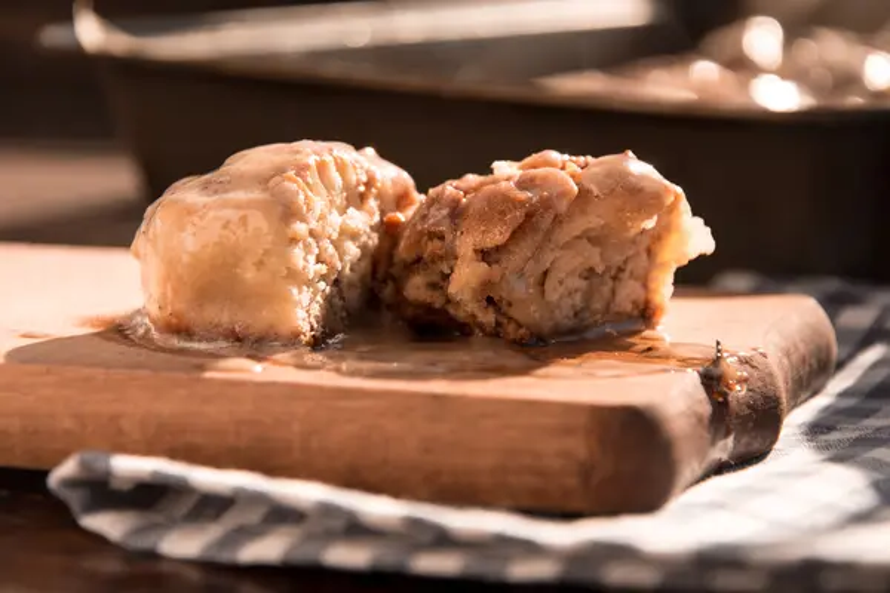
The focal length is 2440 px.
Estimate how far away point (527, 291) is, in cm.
57.7
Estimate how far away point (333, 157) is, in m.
0.591
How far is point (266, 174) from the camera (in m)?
0.577
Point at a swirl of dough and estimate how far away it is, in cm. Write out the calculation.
Location: (548, 246)
Opposite edges: (393, 270), (705, 226)
Apparent size = √((705 − 393)² + (270 − 226)²) = 315 px
Actual size ≈ 7.5 cm
Depth = focal length × actual size / apparent size = 2440 × 7.5 / 315 = 58.1 cm
